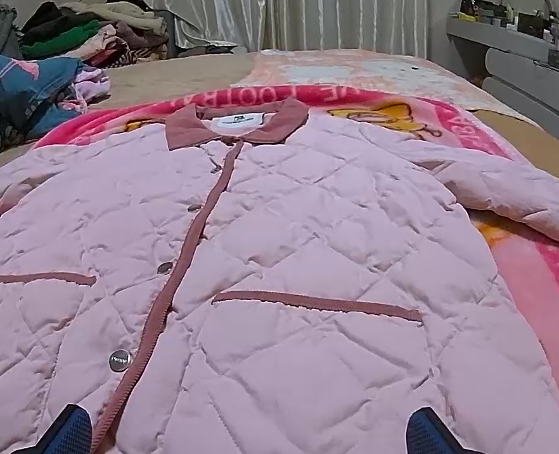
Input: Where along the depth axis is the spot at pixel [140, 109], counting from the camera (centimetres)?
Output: 78.1 centimetres
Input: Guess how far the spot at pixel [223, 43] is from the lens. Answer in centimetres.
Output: 257.1 centimetres
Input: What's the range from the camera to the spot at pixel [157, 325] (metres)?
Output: 0.243 metres
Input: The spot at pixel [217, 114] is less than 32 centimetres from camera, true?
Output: no
